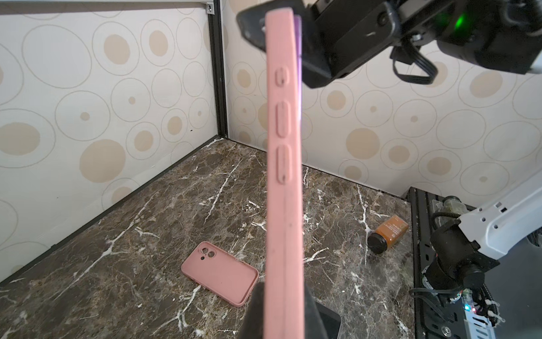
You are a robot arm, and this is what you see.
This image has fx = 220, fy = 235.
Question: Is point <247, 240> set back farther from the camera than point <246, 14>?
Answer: yep

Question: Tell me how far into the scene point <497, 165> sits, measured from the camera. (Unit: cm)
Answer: approximately 56.5 cm

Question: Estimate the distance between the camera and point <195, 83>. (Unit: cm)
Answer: approximately 75.6 cm

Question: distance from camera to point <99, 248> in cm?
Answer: approximately 49.6 cm

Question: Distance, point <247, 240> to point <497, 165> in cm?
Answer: approximately 68.0 cm

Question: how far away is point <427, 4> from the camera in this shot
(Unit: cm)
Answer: approximately 13.3 cm

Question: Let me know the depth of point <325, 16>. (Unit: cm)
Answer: approximately 17.5 cm

